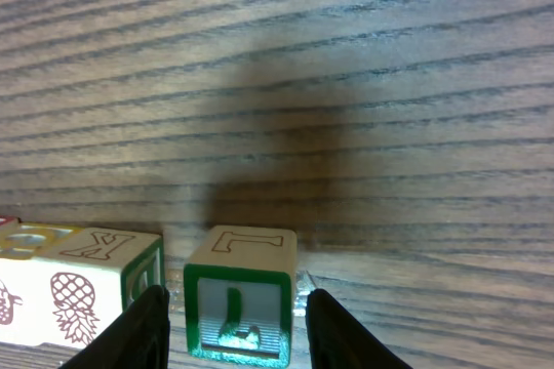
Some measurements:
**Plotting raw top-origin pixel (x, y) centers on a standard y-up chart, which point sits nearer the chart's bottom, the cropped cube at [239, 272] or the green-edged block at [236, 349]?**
the cropped cube

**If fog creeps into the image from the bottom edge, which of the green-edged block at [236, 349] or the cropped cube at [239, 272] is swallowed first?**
the green-edged block

